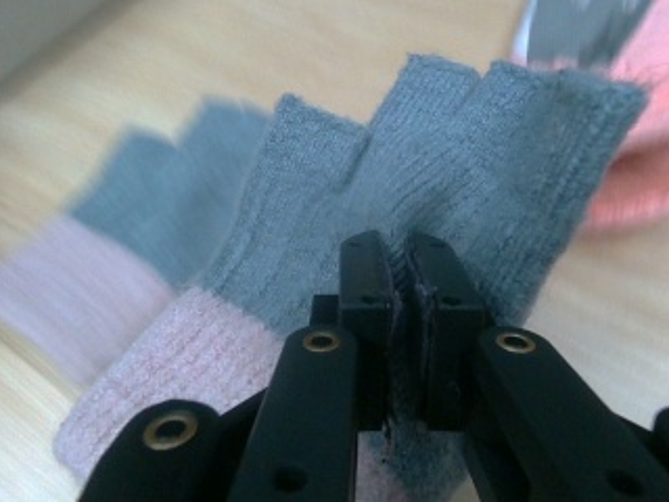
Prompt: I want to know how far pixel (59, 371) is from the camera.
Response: Depth: 0.194 m.

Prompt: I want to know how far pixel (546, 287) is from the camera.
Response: Depth: 0.192 m.

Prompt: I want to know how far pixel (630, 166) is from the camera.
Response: Depth: 0.179 m.

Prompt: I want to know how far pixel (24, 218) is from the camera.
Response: Depth: 0.238 m.

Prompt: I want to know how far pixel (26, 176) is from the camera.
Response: Depth: 0.253 m.

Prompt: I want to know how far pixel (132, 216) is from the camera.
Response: Depth: 0.217 m.

